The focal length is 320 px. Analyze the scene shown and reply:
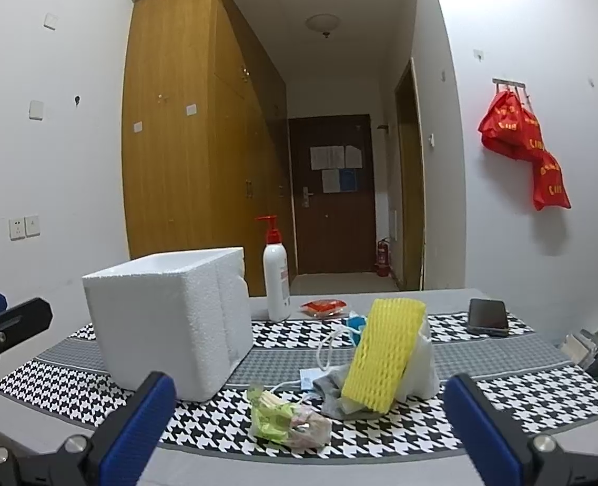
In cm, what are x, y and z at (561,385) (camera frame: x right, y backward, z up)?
(33.2, -27.5, -16.8)

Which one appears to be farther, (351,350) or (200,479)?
(351,350)

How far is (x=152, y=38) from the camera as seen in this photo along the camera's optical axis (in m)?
1.57

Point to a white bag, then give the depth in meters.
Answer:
[422, 365], 0.301 meters

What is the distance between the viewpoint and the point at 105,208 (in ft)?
5.12

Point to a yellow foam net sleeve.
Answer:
(385, 354)

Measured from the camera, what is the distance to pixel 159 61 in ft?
5.21

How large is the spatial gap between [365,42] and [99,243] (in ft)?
9.62

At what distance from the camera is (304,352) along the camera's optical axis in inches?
18.46

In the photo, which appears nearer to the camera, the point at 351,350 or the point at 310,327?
the point at 351,350

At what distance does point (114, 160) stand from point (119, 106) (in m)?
0.35

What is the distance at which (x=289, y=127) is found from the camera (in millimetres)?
4054

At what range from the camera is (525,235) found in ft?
4.38

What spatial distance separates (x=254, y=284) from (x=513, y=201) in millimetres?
1821

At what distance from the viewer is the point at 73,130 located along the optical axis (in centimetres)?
127.2

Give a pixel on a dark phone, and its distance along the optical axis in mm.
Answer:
[487, 316], 505 mm

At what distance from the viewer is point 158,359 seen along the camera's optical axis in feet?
1.11

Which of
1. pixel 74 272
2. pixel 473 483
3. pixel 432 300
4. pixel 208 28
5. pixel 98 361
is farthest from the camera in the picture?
pixel 208 28

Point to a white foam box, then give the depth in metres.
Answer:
[174,320], 0.327 metres

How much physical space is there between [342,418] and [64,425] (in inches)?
13.56

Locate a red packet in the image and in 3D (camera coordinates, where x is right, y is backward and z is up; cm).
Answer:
(323, 307), at (4.7, -60.7, -12.3)

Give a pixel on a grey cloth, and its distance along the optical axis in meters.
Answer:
(332, 388), 0.338 meters

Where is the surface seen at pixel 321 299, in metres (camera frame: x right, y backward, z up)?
(0.050, -0.724, -0.128)
